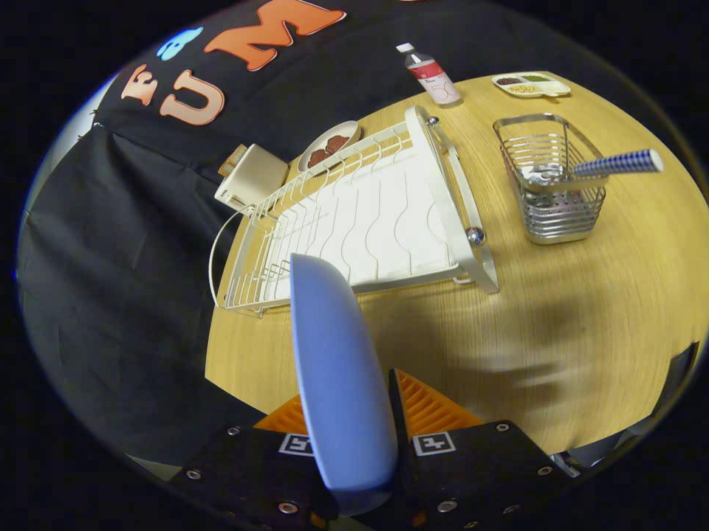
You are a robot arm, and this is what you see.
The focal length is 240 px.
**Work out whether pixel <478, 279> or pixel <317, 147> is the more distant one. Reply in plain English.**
Given pixel <478, 279> and pixel <317, 147>, the farther one from the lens is pixel <317, 147>.

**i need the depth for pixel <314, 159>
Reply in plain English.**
Measured from the camera, pixel <314, 159> is 53.4 centimetres away.

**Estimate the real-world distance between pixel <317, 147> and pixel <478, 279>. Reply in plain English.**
The 3D distance between pixel <317, 147> and pixel <478, 279> comes to 59.2 centimetres.

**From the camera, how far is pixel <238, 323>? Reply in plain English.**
The picture puts pixel <238, 323> at a depth of 46.7 centimetres.

